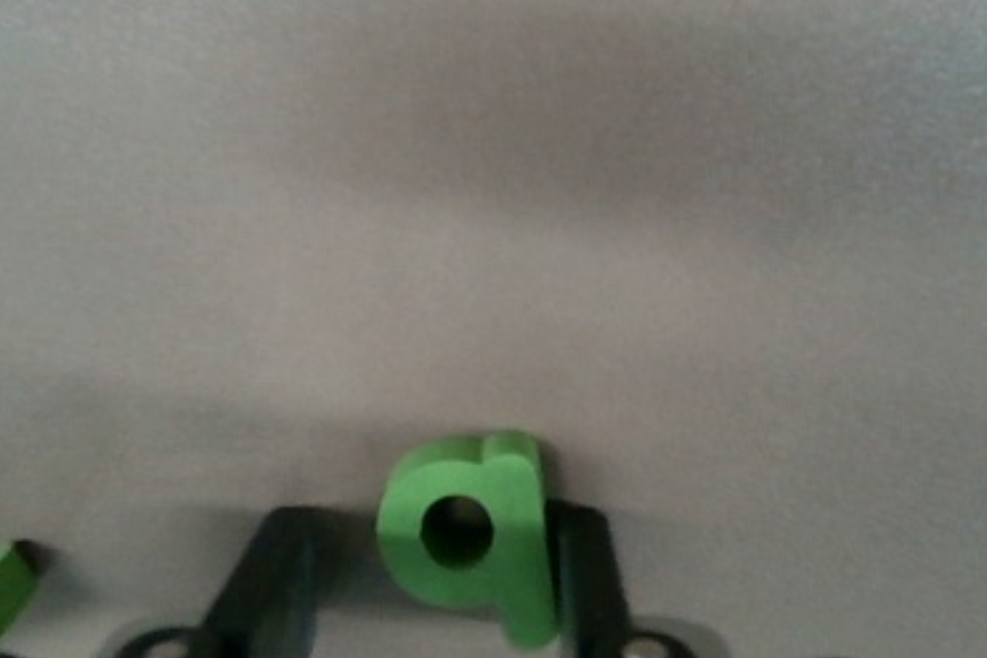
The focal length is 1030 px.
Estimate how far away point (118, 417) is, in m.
0.152
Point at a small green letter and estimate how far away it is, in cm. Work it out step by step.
Pixel: (460, 524)
Opposite edges: (384, 553), (545, 538)
Size in pixels = √((545 − 384)² + (553 − 538)²) = 162 px
True size ≈ 2.3 cm
Depth = focal length × true size / size in pixels = 1030 × 2.3 / 162 = 14.6 cm
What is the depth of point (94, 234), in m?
0.145
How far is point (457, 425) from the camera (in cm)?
15.2
